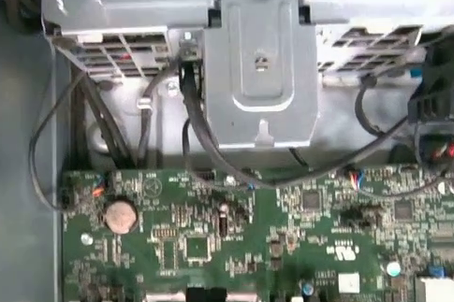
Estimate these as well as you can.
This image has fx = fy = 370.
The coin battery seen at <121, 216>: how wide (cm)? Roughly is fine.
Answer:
Best guess: 2 cm.
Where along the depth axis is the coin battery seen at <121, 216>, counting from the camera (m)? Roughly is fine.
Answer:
Close to 0.24 m.
